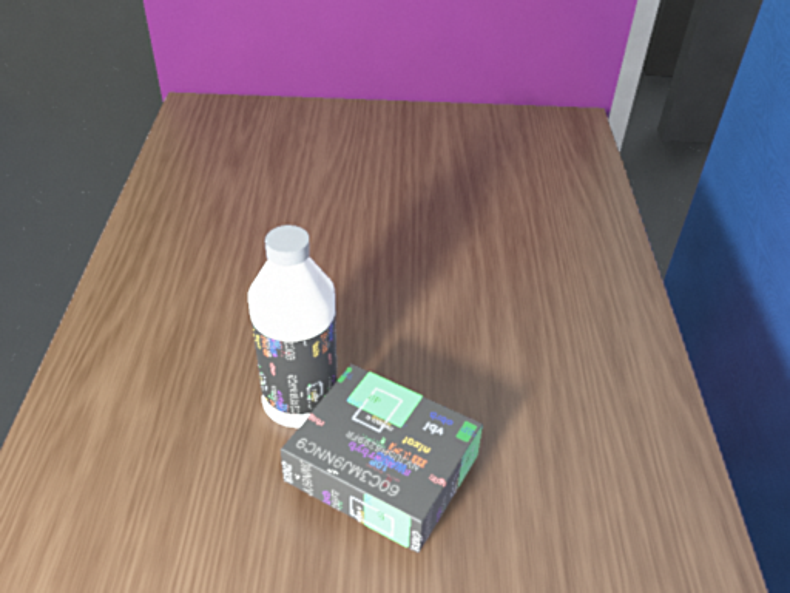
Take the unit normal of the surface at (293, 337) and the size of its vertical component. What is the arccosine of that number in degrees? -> 90°
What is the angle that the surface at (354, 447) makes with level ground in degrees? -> 0°
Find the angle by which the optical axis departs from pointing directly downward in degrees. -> 47°
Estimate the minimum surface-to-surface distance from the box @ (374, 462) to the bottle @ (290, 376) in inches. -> 0.2 inches
